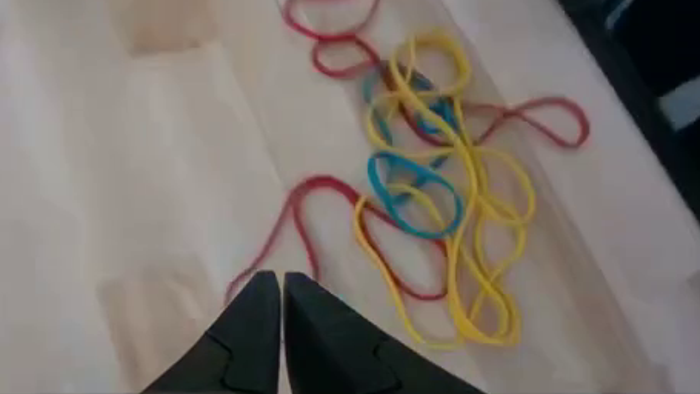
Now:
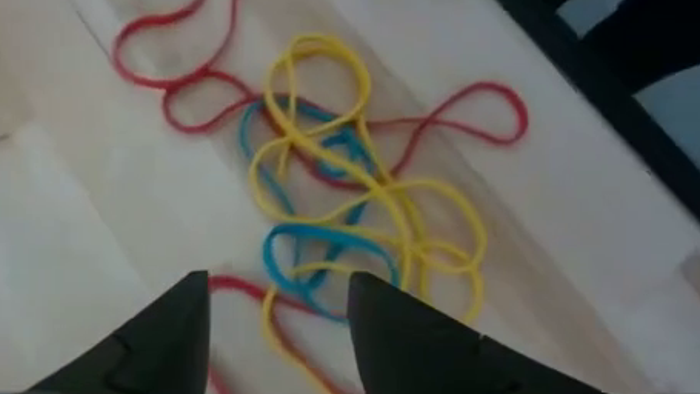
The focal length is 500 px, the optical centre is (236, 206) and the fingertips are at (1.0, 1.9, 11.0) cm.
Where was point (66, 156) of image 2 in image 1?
[237, 67]
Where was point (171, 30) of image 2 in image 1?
[329, 1]
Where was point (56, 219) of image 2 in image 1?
[221, 108]
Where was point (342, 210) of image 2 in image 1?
[430, 154]
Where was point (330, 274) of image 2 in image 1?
[411, 198]
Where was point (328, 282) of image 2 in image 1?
[409, 203]
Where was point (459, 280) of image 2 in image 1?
[507, 232]
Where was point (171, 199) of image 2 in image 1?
[305, 116]
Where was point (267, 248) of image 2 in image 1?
[371, 164]
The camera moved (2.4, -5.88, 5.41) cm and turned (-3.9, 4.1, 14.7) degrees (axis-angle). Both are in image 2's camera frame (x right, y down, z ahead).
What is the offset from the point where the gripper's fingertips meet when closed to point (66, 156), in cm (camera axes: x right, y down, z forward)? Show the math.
In image 1: (237, 67)
Lens distortion: small
Without the rotation = (237, 67) rotated by (3.9, -4.1, -14.7) degrees = (160, 38)
Parallax in y = 38 - 156 = -118 px
Pixels from centre = 38 - 206 = -168 px
Depth = (focal length × move down - pixels from centre × move ahead) / parallax = (500 × (-5.88) - (-168) × 5.41) / (-118) = (-2940 - (-908.88)) / (-118) = -2031.12 / (-118) = 17.2 cm
Right of the camera = (x - centre x) × depth / focal length = (66 - 236) × 17.2 / 500 = -5.8 cm
Down from the camera = (y - centre y) × depth / focal length = (156 - 206) × 17.2 / 500 = -1.7 cm
Offset = (right, down, depth) - fingertips = (-5.8, -1.7, 17.2) - (1.0, 1.9, 11.0) = (-6.8, -3.6, 6.2) cm
Is that point where the fingertips would close? no
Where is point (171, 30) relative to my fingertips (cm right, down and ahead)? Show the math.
In image 1: (329, 1)
Lens distortion: small
Without the rotation = (329, 1) rotated by (3.9, -4.1, -14.7) degrees = (235, -51)
Parallax in y = -51 - 30 = -81 px
Pixels from centre = -51 - 206 = -257 px
Depth = (focal length × move down - pixels from centre × move ahead) / parallax = (500 × (-5.88) - (-257) × 5.41) / (-81) = (-2940 - (-1390.37)) / (-81) = -1549.63 / (-81) = 19.1 cm
Right of the camera = (x - centre x) × depth / focal length = (171 - 236) × 19.1 / 500 = -2.5 cm
Down from the camera = (y - centre y) × depth / focal length = (30 - 206) × 19.1 / 500 = -6.7 cm
Offset = (right, down, depth) - fingertips = (-2.5, -6.7, 19.1) - (1.0, 1.9, 11.0) = (-3.5, -8.6, 8.1) cm
Is that point where the fingertips would close? no
